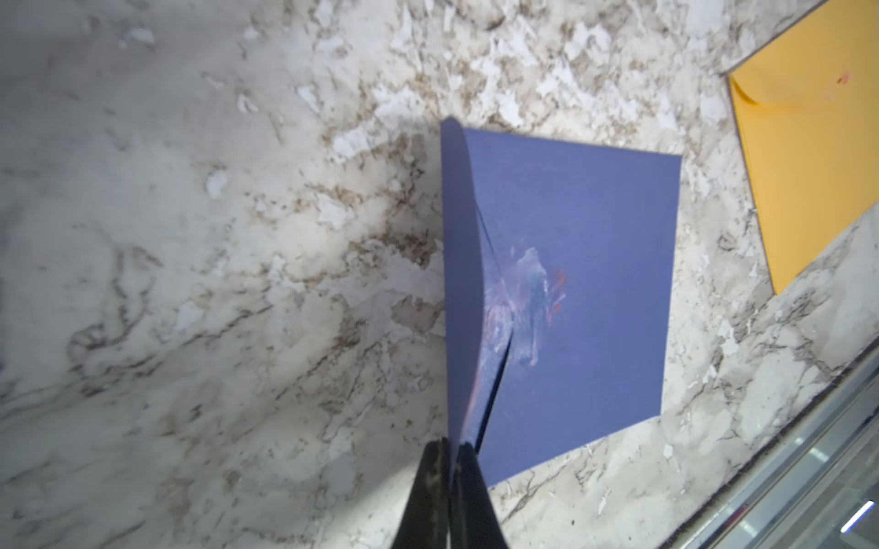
<question>If y increases upward from the bottom of the image, is the y of the blue envelope at <560, 216> minus the y of the yellow envelope at <804, 88> positive or negative?
(A) negative (B) positive</question>
<answer>(A) negative</answer>
<question>Which of the yellow envelope at <804, 88> or the blue envelope at <560, 216> survives longer if the picture is cropped downward from its top?
(A) the blue envelope (B) the yellow envelope</question>
<answer>(A) the blue envelope</answer>
<question>Which word, left or right, makes 'the blue envelope at <560, 216> is not to the ___ of the gripper' true from the camera's view?
(A) right (B) left</question>
<answer>(B) left</answer>
<question>Nudging the yellow envelope at <804, 88> so it sits further from the image's vertical centre line means moving it which way, right or left?
(A) right (B) left</question>
<answer>(A) right</answer>
<question>Moving the center of a region of interest from the blue envelope at <560, 216> over to the yellow envelope at <804, 88>, is the horizontal move to the left or right?
(A) right (B) left</question>
<answer>(A) right</answer>
